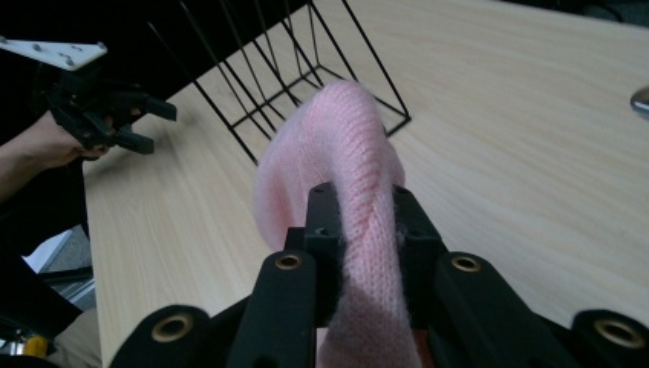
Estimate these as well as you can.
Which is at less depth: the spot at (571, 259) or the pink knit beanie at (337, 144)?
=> It looks like the pink knit beanie at (337, 144) is nearer.
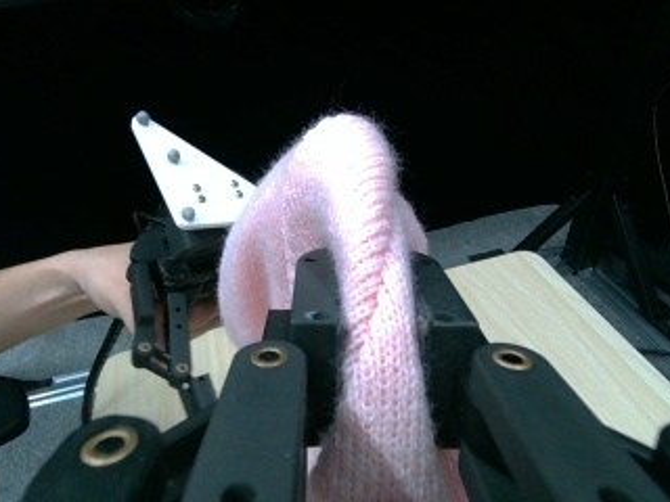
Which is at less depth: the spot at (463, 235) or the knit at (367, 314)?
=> It looks like the knit at (367, 314) is nearer.
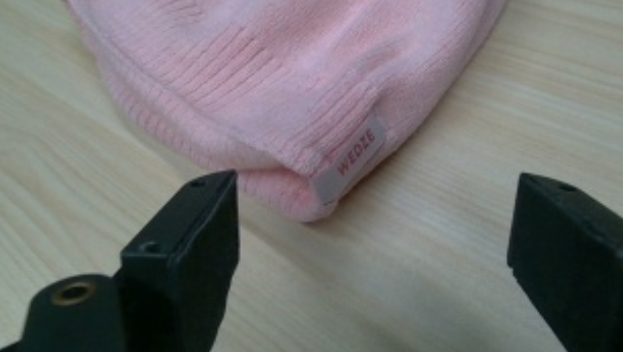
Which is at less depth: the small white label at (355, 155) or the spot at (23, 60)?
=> It looks like the small white label at (355, 155) is nearer.
